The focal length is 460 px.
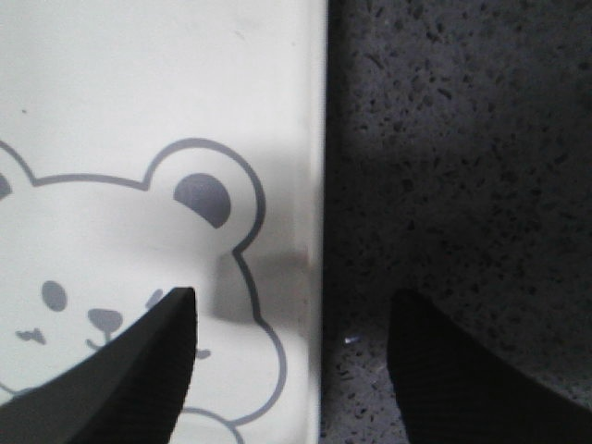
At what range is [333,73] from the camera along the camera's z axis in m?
0.114

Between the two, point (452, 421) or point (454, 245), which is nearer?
point (452, 421)

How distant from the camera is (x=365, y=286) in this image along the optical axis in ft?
0.417

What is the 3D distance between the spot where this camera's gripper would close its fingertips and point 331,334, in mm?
18

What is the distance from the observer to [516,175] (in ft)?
0.366

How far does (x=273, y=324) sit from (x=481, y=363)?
6.5 cm

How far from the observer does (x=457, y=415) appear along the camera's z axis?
0.077 metres

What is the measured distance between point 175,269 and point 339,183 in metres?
0.055

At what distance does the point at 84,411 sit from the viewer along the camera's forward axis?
0.065 metres

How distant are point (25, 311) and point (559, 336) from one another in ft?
0.523

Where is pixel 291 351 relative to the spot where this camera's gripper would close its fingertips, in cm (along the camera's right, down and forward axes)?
(-0.1, 1.3, 1.3)

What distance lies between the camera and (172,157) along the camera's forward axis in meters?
0.126

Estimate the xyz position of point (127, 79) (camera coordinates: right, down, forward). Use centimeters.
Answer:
(-4.4, -3.4, 12.3)

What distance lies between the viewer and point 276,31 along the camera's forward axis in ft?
0.366

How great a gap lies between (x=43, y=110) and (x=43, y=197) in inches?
1.02

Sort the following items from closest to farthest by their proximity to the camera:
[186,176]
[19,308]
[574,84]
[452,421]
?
[452,421] < [574,84] < [186,176] < [19,308]

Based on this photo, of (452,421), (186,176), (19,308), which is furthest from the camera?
(19,308)

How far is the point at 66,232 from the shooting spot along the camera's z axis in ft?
0.457

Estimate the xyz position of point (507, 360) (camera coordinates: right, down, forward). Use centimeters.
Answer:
(5.8, 4.2, 12.5)

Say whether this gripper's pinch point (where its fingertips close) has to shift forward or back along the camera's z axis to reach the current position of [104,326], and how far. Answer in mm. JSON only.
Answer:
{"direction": "forward", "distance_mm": 25}

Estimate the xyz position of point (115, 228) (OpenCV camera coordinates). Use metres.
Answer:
(-0.053, 0.007, 0.135)

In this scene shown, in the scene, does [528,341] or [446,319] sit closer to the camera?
[446,319]

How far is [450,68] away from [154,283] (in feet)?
0.330

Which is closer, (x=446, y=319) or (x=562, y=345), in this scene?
(x=446, y=319)

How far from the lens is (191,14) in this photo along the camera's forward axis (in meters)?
0.115

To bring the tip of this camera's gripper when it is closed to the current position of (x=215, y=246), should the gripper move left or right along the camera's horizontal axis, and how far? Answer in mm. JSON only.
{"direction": "left", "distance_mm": 23}

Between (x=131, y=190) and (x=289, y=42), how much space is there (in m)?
0.061
